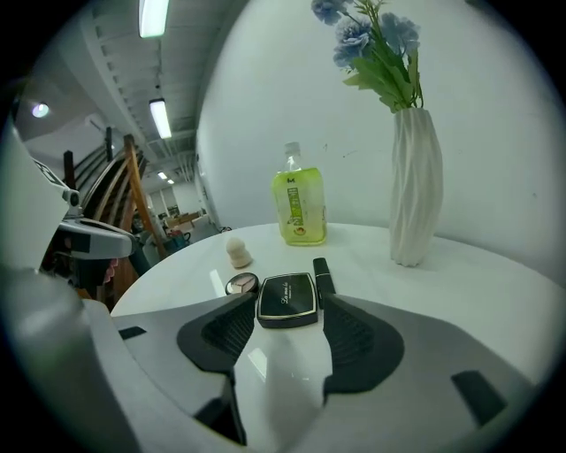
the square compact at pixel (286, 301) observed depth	14 cm.
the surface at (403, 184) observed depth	13 cm.
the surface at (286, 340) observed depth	11 cm.
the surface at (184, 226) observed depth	379 cm.
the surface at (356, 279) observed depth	17 cm.
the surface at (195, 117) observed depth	184 cm.
